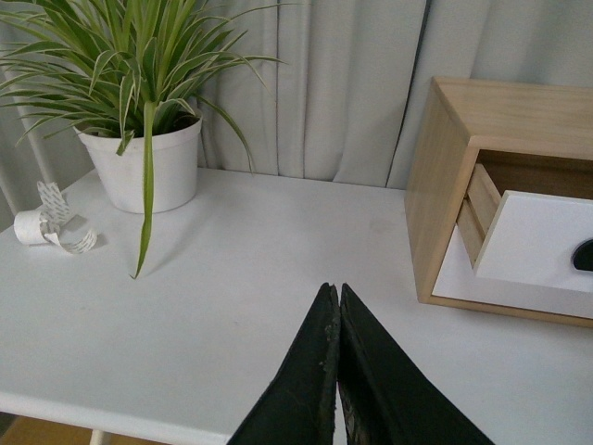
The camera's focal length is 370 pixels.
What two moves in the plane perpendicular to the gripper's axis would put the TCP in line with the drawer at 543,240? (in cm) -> The gripper should go 17.4 cm right and 7.8 cm down.
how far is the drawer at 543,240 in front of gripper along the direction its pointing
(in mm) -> I'd say 153 mm.
